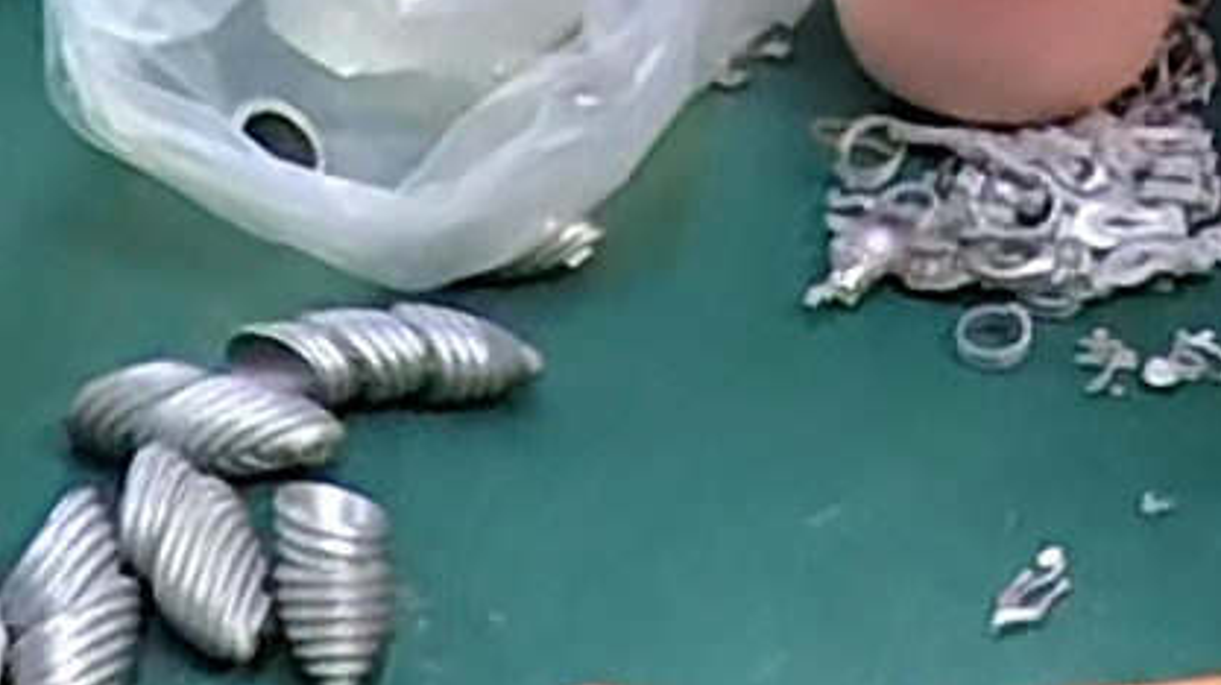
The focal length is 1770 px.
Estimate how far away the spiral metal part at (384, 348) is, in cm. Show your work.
Opposite edges: (228, 358), (539, 351)
Actual size ≈ 8.6 cm
Apparent size = √((539 - 228)² + (358 - 351)²) = 311 px
Distance = focal length · actual size / apparent size = 1770 · 8.6 / 311 = 48.9 cm
